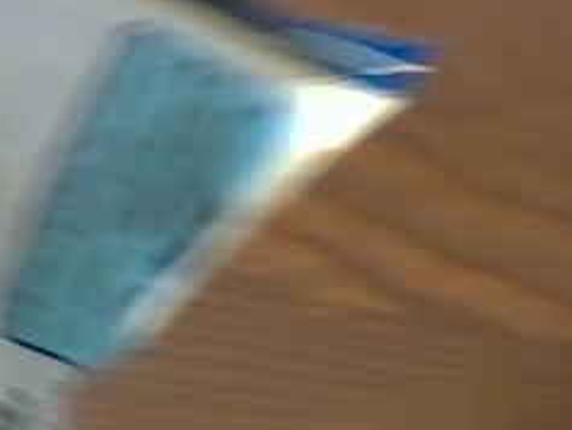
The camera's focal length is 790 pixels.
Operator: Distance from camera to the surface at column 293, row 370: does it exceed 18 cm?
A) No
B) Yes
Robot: B) Yes
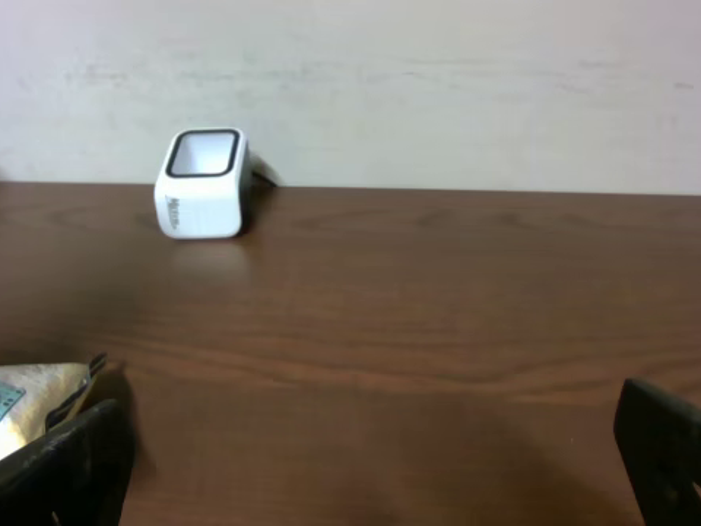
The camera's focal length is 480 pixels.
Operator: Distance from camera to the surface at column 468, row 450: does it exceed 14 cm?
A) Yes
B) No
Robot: A) Yes
